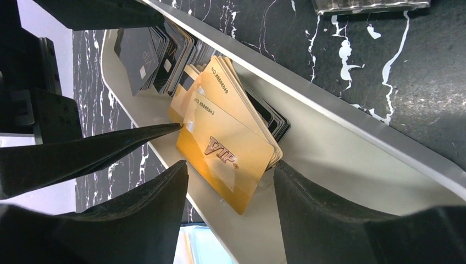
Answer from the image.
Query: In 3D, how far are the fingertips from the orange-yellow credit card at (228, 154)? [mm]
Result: About 15 millimetres
